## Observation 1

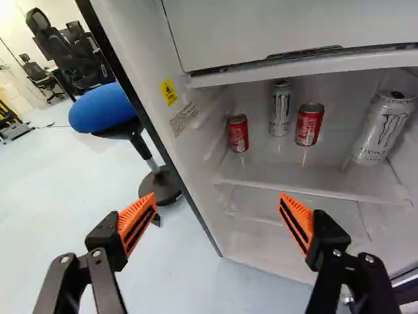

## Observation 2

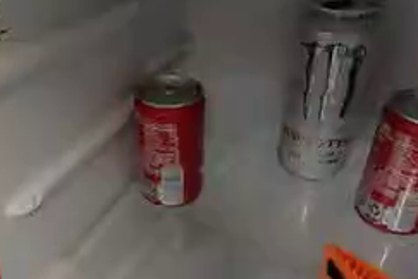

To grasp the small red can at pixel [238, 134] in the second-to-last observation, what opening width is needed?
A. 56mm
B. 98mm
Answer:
A
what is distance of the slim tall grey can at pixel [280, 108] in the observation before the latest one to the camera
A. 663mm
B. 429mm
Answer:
B
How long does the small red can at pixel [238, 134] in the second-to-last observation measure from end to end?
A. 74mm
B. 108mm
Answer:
B
